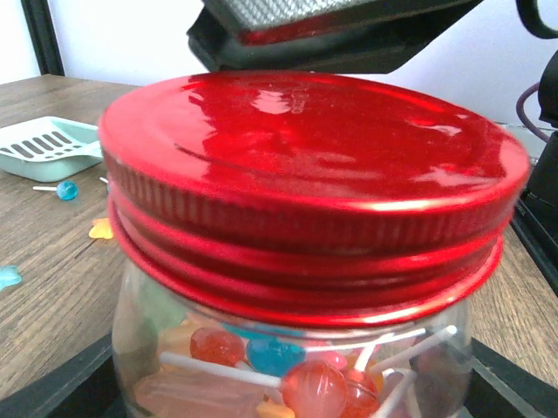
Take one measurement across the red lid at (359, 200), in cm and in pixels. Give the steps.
Actual size ≈ 5.9 cm
Edges: (111, 194), (512, 205)
Apparent size = √((512 - 111)² + (205 - 194)²) = 401 px
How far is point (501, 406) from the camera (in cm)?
5.4
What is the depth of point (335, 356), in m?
0.053
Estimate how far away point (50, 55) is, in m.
0.656
